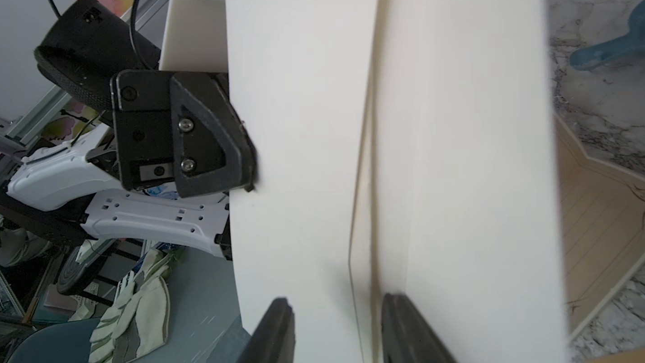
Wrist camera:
How much lateral travel brings the tool tip in line with the lined beige sheet at (x=622, y=212)? Round it.
12 in to the right
If we only count the gripper's forward direction, how far is the lined beige sheet at (x=622, y=212) from the fingertips? Round it.
8 in
